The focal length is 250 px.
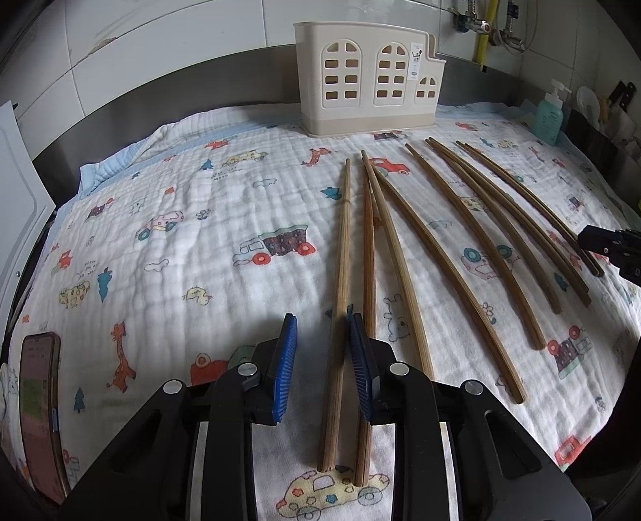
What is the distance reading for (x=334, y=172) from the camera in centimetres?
21.8

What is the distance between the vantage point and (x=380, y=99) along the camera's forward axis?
0.810 feet

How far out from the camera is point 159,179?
0.24m

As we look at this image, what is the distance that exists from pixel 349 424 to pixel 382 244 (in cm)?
11.1

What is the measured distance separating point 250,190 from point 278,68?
0.789ft

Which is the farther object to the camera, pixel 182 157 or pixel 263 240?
pixel 182 157

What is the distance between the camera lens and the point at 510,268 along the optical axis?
14.3cm

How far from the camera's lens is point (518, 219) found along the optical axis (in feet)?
0.56

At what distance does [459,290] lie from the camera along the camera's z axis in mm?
135

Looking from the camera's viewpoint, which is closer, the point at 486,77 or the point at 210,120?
the point at 210,120

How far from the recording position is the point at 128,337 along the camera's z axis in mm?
121

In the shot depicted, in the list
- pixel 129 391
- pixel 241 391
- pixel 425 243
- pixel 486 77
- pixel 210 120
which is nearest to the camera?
pixel 241 391

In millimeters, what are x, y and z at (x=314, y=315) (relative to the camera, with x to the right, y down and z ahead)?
(-3, 29, 133)

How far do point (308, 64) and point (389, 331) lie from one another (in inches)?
10.27

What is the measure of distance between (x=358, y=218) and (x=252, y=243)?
0.255ft

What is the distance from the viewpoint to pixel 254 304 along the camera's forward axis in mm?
138

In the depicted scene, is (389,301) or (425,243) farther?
(425,243)

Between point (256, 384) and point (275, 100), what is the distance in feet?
1.28

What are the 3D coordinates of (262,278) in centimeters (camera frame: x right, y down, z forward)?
(-3.5, 1.1, 14.9)

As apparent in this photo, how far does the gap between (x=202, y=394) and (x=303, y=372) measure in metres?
0.06

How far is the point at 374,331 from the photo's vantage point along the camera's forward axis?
0.12 metres

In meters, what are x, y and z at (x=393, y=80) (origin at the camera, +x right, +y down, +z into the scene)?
(0.085, -0.211, 0.229)

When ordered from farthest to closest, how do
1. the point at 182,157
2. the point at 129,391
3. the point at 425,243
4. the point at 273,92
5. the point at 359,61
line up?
the point at 273,92 > the point at 182,157 > the point at 359,61 > the point at 425,243 > the point at 129,391
